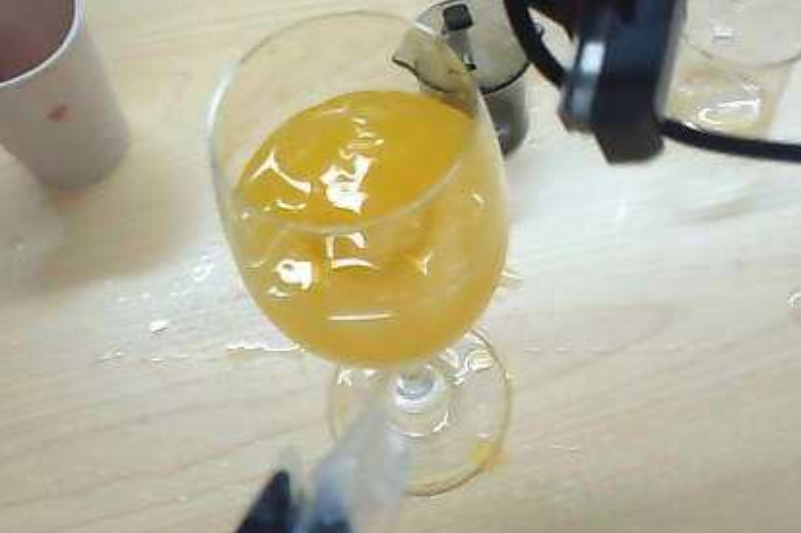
Query: Is the paper cup lost if only the right half of the frame is kept?
Result: Yes
Query: Cropping away the upper part of the picture bit by bit, which of the orange juice or the paper cup is the last to remain?
Result: The orange juice
Query: If the arm on the image's right takes whichever of the two is further right, which does it take, the paper cup or the orange juice?
Result: The orange juice
